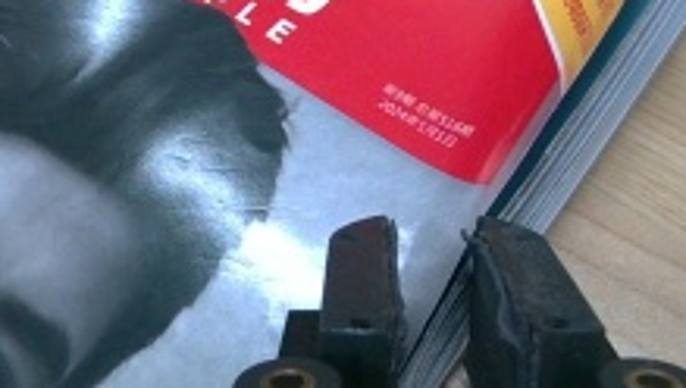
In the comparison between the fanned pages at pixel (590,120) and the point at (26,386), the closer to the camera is the point at (26,386).
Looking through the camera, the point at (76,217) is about 11.3 cm away.
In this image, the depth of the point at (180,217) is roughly 11.1 cm.
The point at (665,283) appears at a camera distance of 11.8 cm.
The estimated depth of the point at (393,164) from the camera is 11.5 cm.
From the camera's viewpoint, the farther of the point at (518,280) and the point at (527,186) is the point at (527,186).
